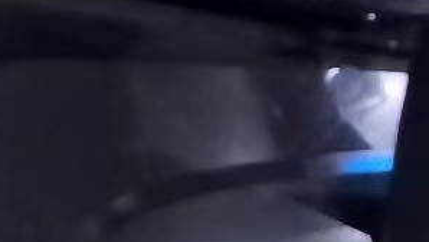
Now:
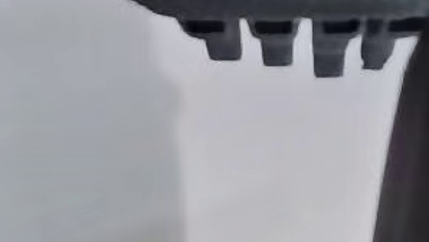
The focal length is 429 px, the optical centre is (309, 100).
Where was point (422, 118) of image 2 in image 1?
on the gripper
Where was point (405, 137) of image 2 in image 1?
on the gripper
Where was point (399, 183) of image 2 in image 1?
on the gripper
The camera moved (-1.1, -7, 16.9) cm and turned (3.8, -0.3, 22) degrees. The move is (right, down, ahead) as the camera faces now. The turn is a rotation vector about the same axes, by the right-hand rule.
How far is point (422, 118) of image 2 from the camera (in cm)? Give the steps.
In image 1: it moves with the camera, so can't triangulate
Depth: about 5.8 cm
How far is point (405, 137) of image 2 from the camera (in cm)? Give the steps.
In image 1: it moves with the camera, so can't triangulate
Depth: about 6.2 cm
